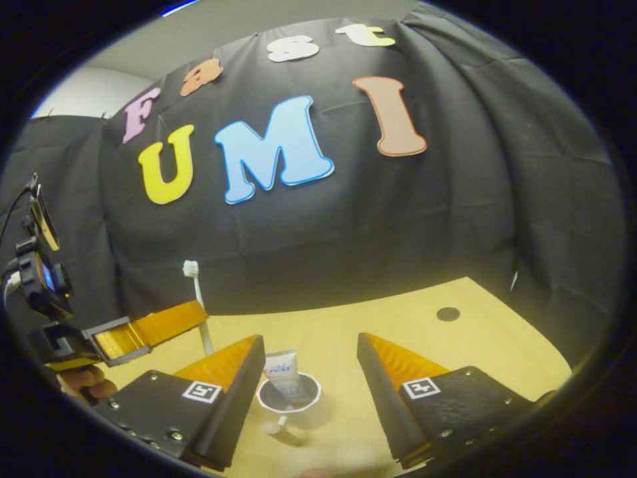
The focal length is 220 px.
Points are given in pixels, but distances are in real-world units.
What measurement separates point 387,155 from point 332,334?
0.512m

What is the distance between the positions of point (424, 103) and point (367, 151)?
0.288m

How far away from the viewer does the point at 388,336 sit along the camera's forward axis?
0.357 meters

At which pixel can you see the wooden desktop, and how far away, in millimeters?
[468, 358], 229 millimeters

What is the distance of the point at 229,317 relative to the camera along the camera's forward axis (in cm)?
52.0

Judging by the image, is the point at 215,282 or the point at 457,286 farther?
the point at 215,282

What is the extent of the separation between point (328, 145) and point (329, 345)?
542 mm

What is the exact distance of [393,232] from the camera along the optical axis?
558mm

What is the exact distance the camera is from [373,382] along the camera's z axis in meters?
0.092

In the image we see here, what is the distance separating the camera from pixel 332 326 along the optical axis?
0.429 meters

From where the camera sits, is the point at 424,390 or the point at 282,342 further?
the point at 282,342

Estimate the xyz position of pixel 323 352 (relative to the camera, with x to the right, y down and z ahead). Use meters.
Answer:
(0.011, 0.239, 0.347)

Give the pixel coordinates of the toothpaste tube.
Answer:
[281,366]

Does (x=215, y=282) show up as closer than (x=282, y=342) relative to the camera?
No

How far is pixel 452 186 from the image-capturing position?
0.514 m

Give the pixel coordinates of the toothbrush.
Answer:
[195,292]

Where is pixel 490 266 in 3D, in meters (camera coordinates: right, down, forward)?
(0.571, 0.097, 0.534)

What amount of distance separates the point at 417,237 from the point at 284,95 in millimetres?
627

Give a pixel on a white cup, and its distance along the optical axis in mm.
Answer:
[289,398], 198 mm

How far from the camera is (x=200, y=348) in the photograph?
0.378 metres

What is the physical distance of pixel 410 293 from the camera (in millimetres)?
491
